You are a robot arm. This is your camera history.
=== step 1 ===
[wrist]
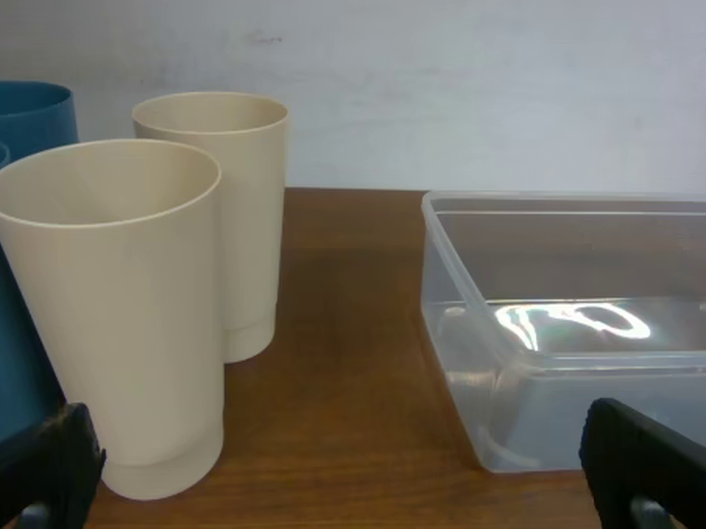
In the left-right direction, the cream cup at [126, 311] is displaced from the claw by 82mm to the left.
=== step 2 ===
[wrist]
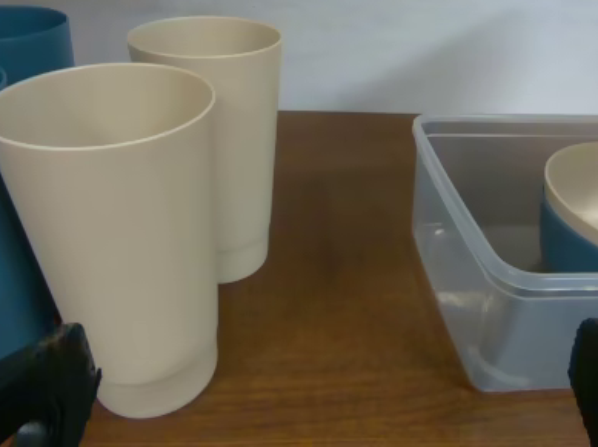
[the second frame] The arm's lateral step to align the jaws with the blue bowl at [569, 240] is 147mm to the right.
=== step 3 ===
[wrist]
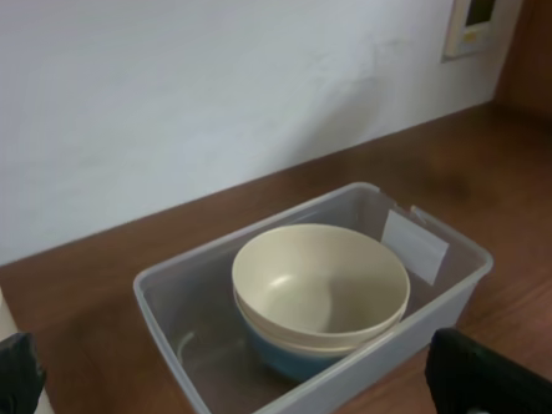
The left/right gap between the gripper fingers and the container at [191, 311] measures 52mm to the left.
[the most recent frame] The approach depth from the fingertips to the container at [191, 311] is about 288mm.
